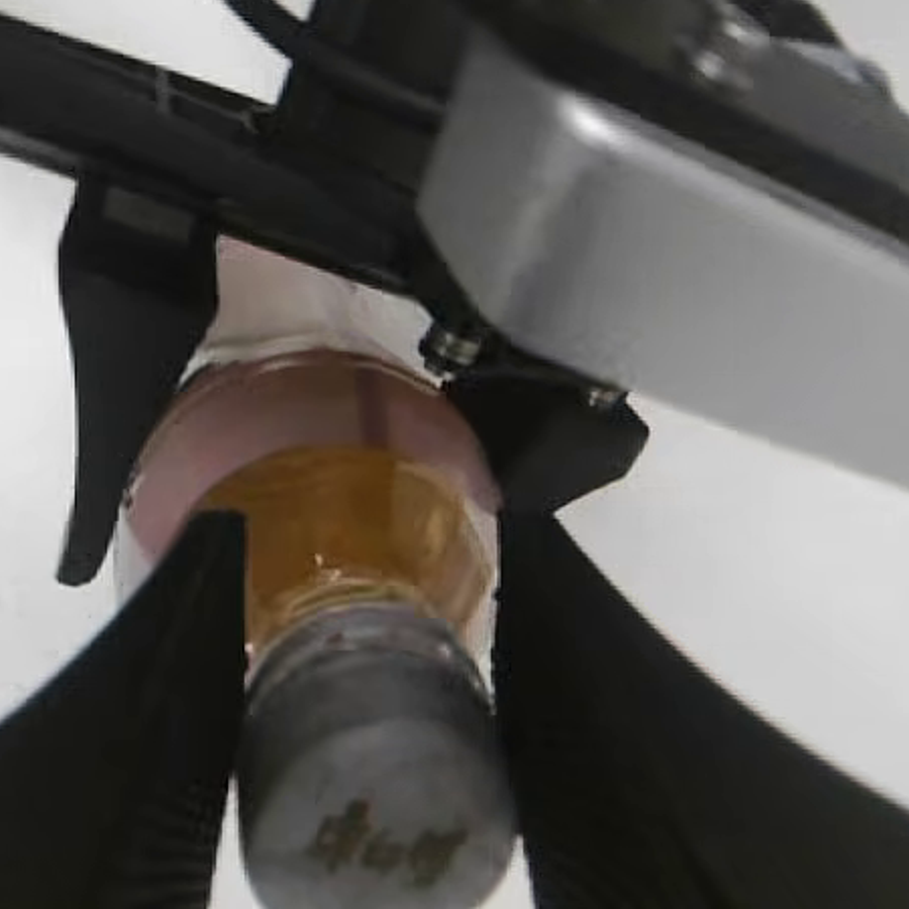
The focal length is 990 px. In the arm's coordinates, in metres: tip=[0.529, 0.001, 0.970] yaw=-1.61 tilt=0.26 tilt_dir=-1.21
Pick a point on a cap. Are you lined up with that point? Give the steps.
Cap: at (380, 811)
Going straight down, the gripper lands at: (377, 594)
Error right in the picture: about -0.008 m
Error up in the picture: about -0.006 m
Picture right, in the arm's axes = (cos(yaw), sin(yaw)) = (cos(-1.61), sin(-1.61)) = (-0.039, -0.999)
Picture up, in the arm's axes = (-sin(yaw), cos(yaw)) = (0.999, -0.039)
Move = error right * picture right + error up * picture up = -0.008 * (-0.039, -0.999) + (-0.006) * (0.999, -0.039) = (-0.006, 0.008) m
New position = tip + move = (0.529, 0.001) + (-0.006, 0.008) = (0.523, 0.009) m
Length of the move = sqrt((-0.006)^2 + 0.008^2) = 0.010 m
Lined up (within 0.02 m)? 0.010 < 0.02, so yes
